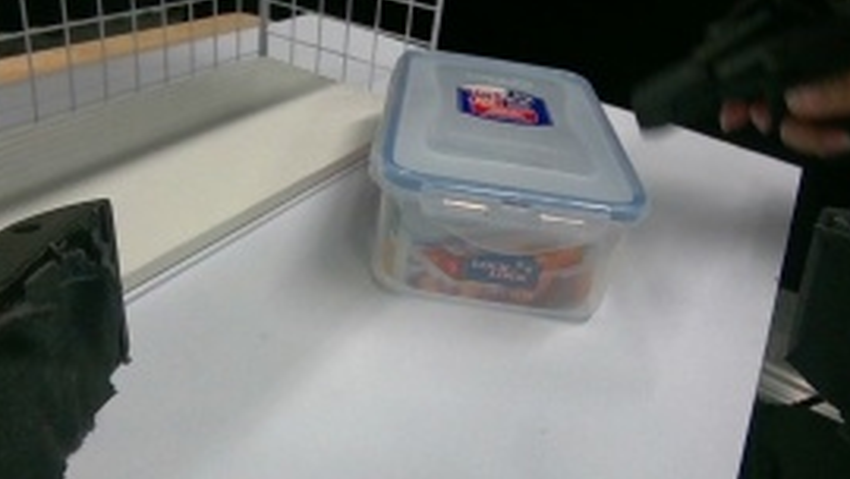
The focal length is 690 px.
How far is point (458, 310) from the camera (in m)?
0.327
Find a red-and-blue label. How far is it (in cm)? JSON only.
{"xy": [492, 102], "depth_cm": 37.8}
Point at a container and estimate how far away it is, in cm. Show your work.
Position in the image: (502, 171)
Edges: (369, 162), (642, 208)
Span in pixels = √((642 - 369)² + (208 - 162)²) = 277 px
Actual span ≈ 12.1 cm
Distance from the camera = focal length · actual span / span in pixels = 690 · 12.1 / 277 = 30.1 cm
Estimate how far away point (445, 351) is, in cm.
30.0
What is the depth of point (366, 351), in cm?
29.4
